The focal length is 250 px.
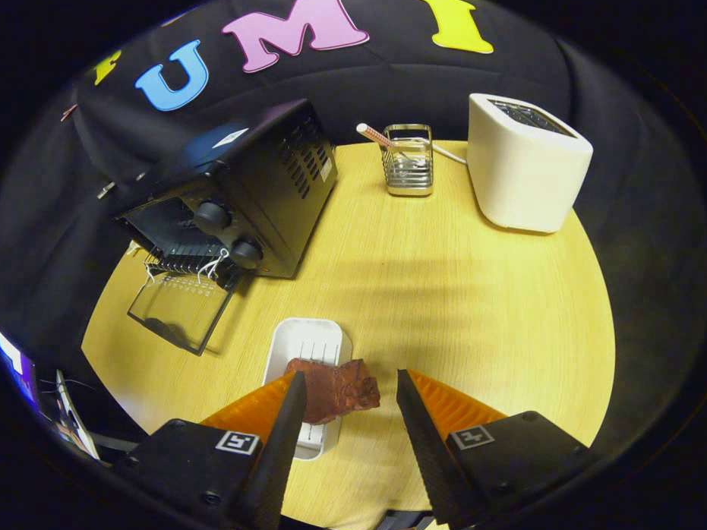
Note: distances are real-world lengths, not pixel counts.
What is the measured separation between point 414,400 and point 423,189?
0.34 m

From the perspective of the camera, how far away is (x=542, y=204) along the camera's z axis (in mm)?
230

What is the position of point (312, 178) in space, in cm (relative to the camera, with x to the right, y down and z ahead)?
(-5.7, -14.1, 32.9)

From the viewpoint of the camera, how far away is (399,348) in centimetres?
23.8

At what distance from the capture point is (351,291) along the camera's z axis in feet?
0.95

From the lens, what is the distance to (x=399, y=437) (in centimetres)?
17.5

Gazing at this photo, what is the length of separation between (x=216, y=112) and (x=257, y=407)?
86.3 cm

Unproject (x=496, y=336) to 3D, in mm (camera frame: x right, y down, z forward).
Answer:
(148, 83, 217)

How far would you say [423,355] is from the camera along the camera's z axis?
0.23m

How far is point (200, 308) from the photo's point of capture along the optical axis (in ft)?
1.05

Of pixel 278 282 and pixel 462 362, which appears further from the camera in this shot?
pixel 278 282

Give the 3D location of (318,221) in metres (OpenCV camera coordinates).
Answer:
(-0.054, -0.079, 0.381)

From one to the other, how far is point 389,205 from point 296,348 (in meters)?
0.27

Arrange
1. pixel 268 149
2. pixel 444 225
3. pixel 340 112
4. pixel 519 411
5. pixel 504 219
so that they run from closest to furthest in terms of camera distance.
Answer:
pixel 519 411 < pixel 268 149 < pixel 504 219 < pixel 444 225 < pixel 340 112

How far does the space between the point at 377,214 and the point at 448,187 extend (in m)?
0.13

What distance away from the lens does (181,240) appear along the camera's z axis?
43.2 centimetres

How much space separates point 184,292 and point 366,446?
38.6cm

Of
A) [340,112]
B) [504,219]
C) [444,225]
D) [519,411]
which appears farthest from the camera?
[340,112]

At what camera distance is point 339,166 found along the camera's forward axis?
47.5 cm

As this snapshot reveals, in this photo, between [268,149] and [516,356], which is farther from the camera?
[268,149]

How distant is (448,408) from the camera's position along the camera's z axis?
0.295ft

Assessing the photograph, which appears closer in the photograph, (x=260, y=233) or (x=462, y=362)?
(x=462, y=362)

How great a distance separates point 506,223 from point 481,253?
0.06m
